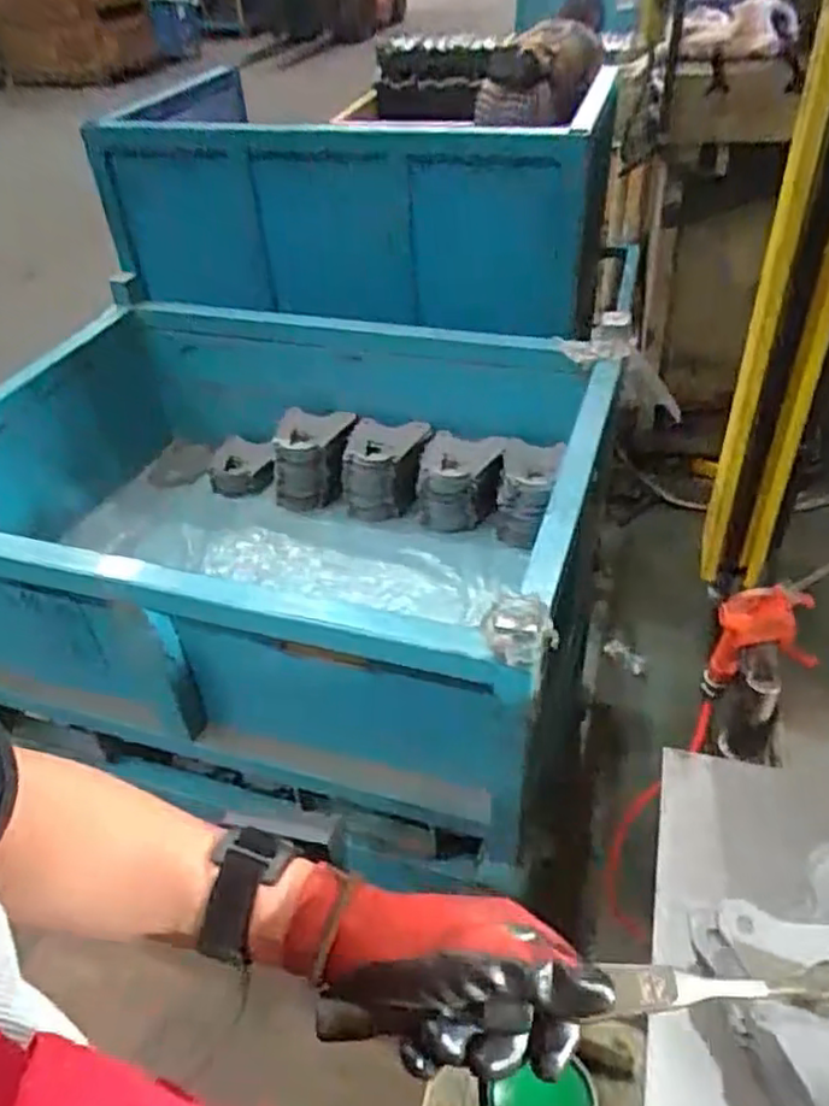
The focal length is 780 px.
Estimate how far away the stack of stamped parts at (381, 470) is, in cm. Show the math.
Endpoints: (373, 419), (373, 522)
Physical size ≈ 18.4 cm
Apparent size = 522 - 419 = 103 px
Depth = focal length · physical size / apparent size = 780 · 18.4 / 103 = 139.3 cm
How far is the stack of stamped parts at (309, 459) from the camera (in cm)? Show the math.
Endpoints: (297, 407), (297, 512)
Physical size ≈ 19.0 cm
Apparent size = 512 - 407 = 105 px
Depth = focal length · physical size / apparent size = 780 · 19.0 / 105 = 141.1 cm
